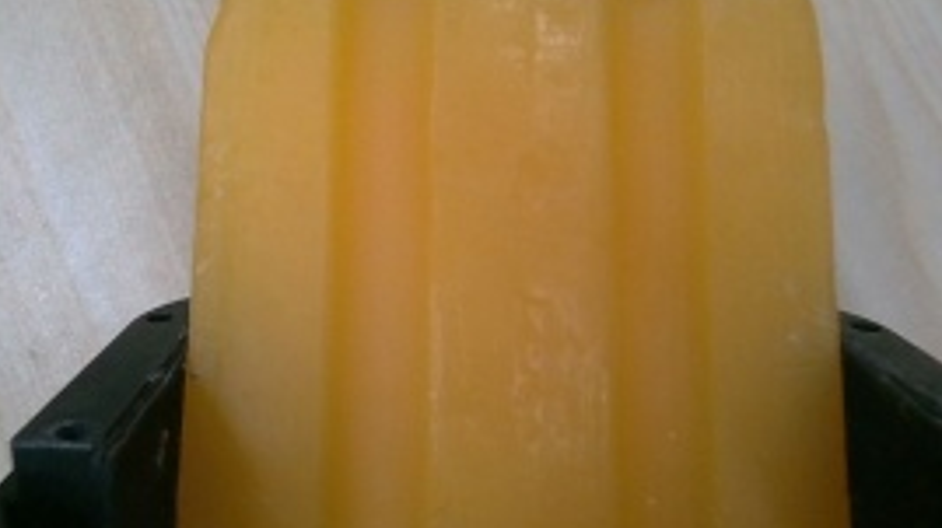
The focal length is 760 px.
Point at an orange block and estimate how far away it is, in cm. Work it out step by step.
Location: (506, 337)
Edges: (190, 328), (835, 328)
Size in pixels = 835 - 190 = 645 px
True size: about 6.6 cm
Distance = focal length * true size / size in pixels = 760 * 6.6 / 645 = 7.8 cm
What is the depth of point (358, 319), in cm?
7.6
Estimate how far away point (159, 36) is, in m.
0.146
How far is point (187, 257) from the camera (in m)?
0.139
